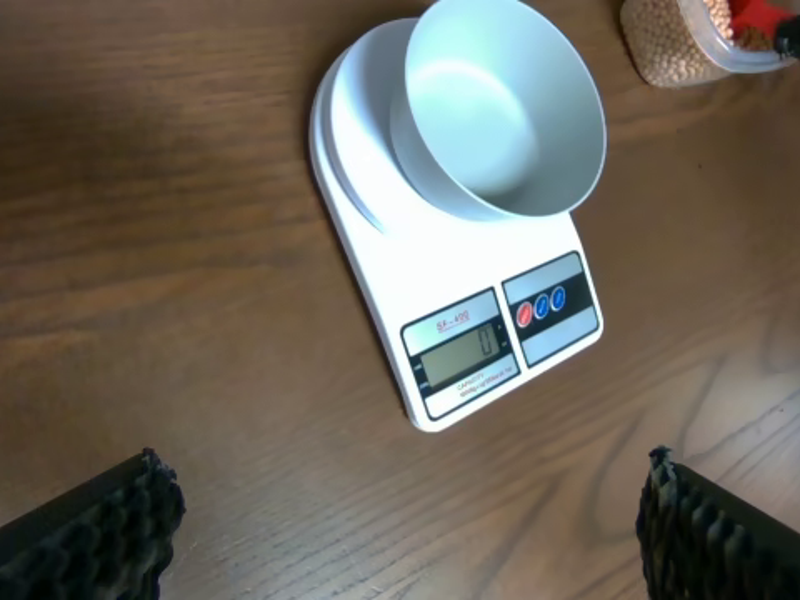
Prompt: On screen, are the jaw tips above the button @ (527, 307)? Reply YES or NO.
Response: NO.

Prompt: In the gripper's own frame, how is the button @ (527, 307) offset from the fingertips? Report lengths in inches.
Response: The hand-frame displacement from the fingertips to the button @ (527, 307) is 3 inches to the right, 3 inches down and 9 inches forward.

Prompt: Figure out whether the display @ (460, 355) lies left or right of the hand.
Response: Right for the display @ (460, 355).

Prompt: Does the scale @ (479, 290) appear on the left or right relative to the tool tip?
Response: Easy: right.

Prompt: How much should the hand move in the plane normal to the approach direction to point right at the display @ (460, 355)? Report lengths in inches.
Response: It's 1 inch to the right and 4 inches down in the gripper's frame.

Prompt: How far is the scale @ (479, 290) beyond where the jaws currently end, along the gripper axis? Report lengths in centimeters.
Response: About 21 centimeters, forward only.

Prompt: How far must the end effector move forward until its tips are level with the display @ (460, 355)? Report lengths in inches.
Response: 7 inches more.

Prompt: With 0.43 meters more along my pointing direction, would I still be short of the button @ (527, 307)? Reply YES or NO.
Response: NO.

